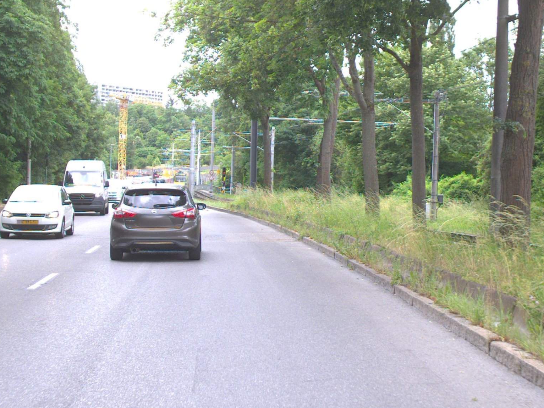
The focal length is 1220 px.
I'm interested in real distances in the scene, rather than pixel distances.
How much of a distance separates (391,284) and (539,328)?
7379mm

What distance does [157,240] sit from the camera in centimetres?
2263

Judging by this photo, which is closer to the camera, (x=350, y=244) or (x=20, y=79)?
(x=350, y=244)

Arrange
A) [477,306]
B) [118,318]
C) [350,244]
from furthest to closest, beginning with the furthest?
[350,244]
[118,318]
[477,306]

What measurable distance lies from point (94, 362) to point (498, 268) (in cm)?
537

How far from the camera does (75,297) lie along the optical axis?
1570 cm

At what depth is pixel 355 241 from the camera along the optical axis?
2667 centimetres

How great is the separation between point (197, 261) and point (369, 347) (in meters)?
12.1

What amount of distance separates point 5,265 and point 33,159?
188 ft

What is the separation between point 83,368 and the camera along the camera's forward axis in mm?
10015

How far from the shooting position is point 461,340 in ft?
39.1

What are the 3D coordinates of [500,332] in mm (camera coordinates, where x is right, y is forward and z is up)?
(2087, 11116, -1166)

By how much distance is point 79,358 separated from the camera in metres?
10.5

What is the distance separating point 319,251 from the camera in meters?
26.5

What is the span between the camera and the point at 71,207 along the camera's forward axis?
3285 centimetres

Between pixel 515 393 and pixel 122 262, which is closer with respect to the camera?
pixel 515 393

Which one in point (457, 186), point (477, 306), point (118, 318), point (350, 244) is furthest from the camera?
point (457, 186)

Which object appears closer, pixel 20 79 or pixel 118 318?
pixel 118 318

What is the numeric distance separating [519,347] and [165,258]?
47.3 ft

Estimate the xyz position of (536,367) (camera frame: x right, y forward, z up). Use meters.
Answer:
(2.05, 9.48, -1.26)

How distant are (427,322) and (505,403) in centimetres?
475

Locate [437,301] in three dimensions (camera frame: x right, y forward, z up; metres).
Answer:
(1.94, 14.31, -1.14)

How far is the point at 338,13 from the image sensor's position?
1820 cm
